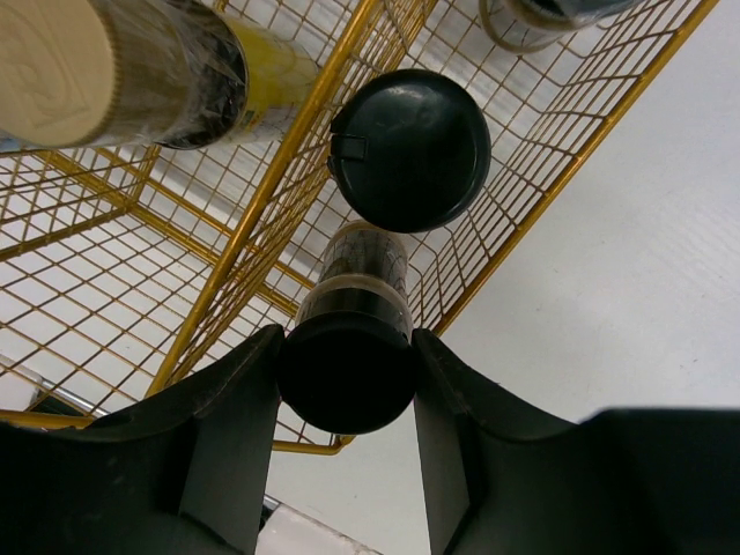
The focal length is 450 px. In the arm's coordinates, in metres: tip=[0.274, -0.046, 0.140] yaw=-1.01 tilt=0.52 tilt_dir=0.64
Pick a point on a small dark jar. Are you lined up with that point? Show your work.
Small dark jar: pixel (350, 278)
Going straight down, the gripper lands at: (348, 336)
Offset right in the image ≈ 0.000 m
Offset up in the image ≈ 0.017 m
Image right, in the arm's axes = (cos(yaw), sin(yaw)) = (cos(-1.01), sin(-1.01)) = (0.532, -0.847)
Image up, in the arm's axes = (-sin(yaw), cos(yaw)) = (0.847, 0.532)
Move = offset right × image right + offset up × image up = 0.000 × (0.532, -0.847) + 0.017 × (0.847, 0.532) = (0.014, 0.009) m
Goal = tip + move = (0.274, -0.046) + (0.014, 0.009) = (0.288, -0.037) m
Length of the move = √(0.014² + 0.009²) = 0.017 m
Lined up (within 0.02 m)? 0.017 < 0.02, so yes
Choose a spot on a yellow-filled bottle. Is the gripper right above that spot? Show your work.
Yellow-filled bottle: pixel (127, 69)
Going straight down, the gripper lands at: (348, 336)
Offset right in the image ≈ -0.030 m
Offset up in the image ≈ 0.075 m
Image right, in the arm's axes = (cos(yaw), sin(yaw)) = (cos(-1.01), sin(-1.01)) = (0.532, -0.847)
Image up, in the arm's axes = (-sin(yaw), cos(yaw)) = (0.847, 0.532)
Move = offset right × image right + offset up × image up = -0.030 × (0.532, -0.847) + 0.075 × (0.847, 0.532) = (0.048, 0.065) m
Goal = tip + move = (0.274, -0.046) + (0.048, 0.065) = (0.322, 0.019) m
Length of the move = √(0.048² + 0.065²) = 0.081 m
Lined up (within 0.02 m)? 0.081 ≥ 0.02, so no
